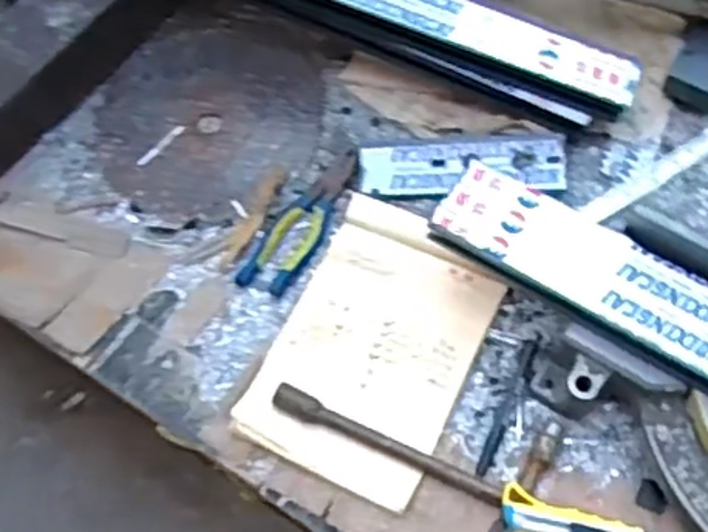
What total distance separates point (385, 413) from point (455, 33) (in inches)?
14.86

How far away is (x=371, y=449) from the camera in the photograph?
0.810m

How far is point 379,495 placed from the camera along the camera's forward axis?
2.600 ft

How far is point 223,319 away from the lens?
890 millimetres

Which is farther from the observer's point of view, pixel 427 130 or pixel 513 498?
pixel 427 130

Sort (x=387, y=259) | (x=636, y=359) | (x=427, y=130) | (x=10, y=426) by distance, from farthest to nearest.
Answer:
(x=10, y=426) → (x=427, y=130) → (x=387, y=259) → (x=636, y=359)

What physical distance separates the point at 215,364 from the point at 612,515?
15.09 inches

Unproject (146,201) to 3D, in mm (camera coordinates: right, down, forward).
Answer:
(-217, -67, 953)

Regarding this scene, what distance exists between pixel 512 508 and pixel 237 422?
0.251m

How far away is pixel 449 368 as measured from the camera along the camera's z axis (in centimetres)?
83.8

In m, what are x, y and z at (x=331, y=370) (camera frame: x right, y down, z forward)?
(-0.021, 0.097, 0.845)

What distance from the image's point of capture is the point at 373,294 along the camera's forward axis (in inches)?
34.13

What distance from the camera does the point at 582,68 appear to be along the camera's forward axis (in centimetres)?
89.1

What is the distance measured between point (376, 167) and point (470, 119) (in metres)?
0.121

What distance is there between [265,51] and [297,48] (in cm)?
3.8

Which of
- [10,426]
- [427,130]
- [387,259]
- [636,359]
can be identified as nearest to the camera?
[636,359]

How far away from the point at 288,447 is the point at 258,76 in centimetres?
43.7

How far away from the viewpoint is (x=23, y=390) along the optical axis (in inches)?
60.70

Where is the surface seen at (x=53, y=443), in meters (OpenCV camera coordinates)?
(-0.492, 0.290, 1.508)

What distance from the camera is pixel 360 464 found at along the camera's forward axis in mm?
805

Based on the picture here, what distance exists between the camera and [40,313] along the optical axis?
2.868 feet

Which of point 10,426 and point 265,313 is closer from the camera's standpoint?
point 265,313

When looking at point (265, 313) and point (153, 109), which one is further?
point (153, 109)
